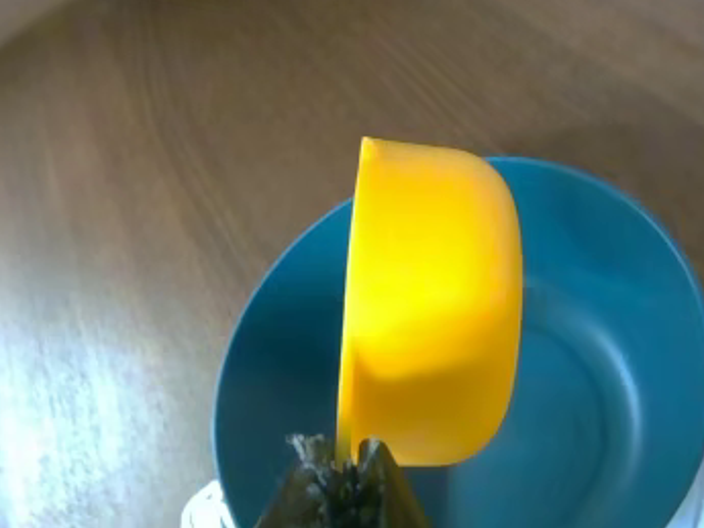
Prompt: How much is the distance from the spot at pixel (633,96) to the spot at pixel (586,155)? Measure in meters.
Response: 0.05 m

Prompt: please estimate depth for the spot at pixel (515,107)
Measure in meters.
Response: 0.41 m

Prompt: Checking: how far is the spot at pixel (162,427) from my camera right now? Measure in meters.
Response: 0.38 m

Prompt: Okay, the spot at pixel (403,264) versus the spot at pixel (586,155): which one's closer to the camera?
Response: The spot at pixel (403,264)

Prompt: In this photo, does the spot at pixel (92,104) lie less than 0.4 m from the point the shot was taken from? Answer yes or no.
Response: No

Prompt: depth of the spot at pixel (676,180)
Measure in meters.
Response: 0.34 m

